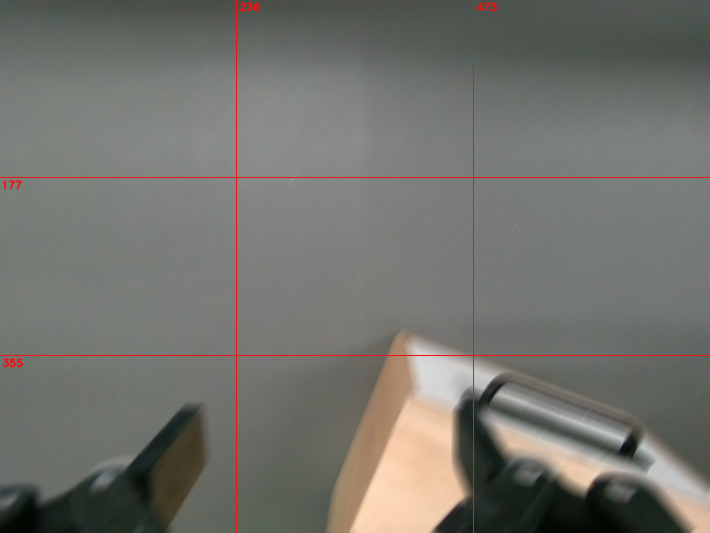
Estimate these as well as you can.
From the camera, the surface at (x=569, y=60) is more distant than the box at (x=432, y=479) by one hundred thirty-nine millimetres.
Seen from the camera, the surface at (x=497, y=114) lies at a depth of five hundred fifty-two millimetres.
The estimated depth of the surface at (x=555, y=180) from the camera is five hundred sixty millimetres.
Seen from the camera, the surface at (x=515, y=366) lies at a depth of five hundred ninety-eight millimetres.
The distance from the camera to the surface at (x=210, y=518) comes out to six hundred fifty-two millimetres.
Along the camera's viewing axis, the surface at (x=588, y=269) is five hundred seventy-four millimetres out.
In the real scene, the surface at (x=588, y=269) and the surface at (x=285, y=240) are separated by four hundred ten millimetres, point to point.
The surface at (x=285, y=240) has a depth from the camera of five hundred eighty-seven millimetres.
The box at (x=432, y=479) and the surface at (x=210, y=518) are four hundred twenty-nine millimetres apart.
